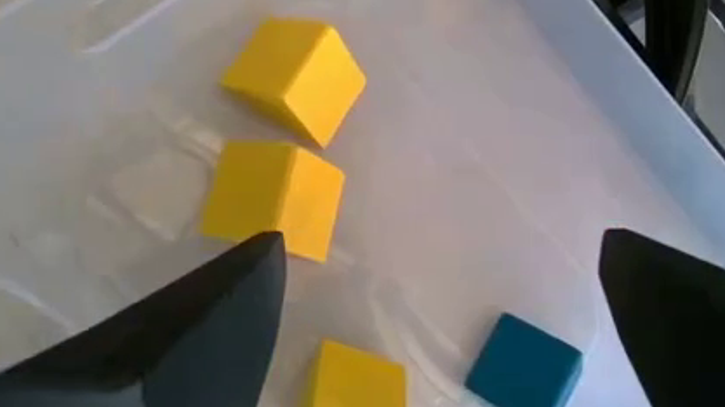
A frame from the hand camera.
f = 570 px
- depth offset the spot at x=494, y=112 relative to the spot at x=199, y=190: 36 mm
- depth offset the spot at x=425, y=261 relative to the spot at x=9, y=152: 33 mm
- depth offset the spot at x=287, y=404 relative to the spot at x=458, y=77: -35 mm
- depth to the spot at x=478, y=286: 211 mm
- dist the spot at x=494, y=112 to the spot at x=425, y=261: 68 mm
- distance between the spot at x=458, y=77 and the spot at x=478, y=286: 82 mm
